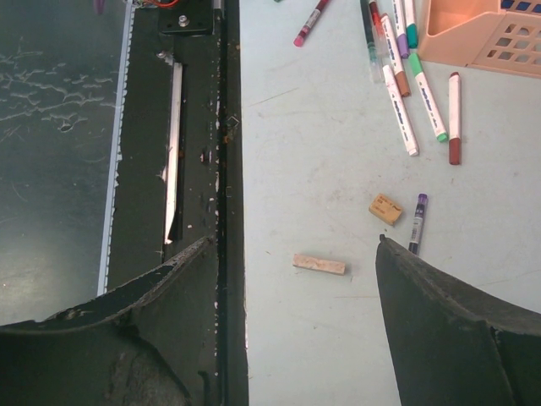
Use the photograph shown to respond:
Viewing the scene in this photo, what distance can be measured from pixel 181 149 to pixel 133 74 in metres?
0.12

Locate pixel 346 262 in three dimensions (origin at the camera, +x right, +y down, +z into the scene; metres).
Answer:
(0.083, 0.065, 0.392)

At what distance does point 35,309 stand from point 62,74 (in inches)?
11.35

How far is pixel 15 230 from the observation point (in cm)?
42.9

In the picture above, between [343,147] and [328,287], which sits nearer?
[328,287]

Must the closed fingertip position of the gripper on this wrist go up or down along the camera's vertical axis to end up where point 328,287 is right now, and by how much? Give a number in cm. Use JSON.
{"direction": "down", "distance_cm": 7.3}

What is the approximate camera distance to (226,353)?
378mm

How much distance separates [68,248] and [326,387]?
31.4 centimetres

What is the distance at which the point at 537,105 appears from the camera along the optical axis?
0.42 meters

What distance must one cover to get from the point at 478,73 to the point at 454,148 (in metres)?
0.12

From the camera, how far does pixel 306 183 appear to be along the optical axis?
1.383ft

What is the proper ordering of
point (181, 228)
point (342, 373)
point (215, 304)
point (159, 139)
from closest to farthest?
point (342, 373)
point (215, 304)
point (181, 228)
point (159, 139)

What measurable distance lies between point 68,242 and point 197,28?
30.8 centimetres

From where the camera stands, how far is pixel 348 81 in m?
0.46

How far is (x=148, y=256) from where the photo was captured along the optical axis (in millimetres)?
407

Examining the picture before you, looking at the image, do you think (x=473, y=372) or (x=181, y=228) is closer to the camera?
(x=473, y=372)

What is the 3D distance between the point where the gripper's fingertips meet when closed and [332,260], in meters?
0.24

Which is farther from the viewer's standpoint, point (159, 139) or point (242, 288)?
point (159, 139)

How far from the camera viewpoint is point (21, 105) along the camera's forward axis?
0.48 m

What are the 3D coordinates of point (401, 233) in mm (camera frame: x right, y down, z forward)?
(146, 33, 396)

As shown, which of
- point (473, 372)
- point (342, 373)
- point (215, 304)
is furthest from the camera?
point (215, 304)

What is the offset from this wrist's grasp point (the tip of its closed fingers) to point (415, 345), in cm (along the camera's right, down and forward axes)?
(2.9, 2.2, -5.3)

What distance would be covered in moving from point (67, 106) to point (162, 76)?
12.2cm

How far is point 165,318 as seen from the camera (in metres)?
0.09

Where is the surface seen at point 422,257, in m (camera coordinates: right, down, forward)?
(0.166, 0.060, 0.386)

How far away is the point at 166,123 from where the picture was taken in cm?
45.2

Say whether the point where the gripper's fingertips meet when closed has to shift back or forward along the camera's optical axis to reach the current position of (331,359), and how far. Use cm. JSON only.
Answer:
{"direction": "forward", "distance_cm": 21.7}
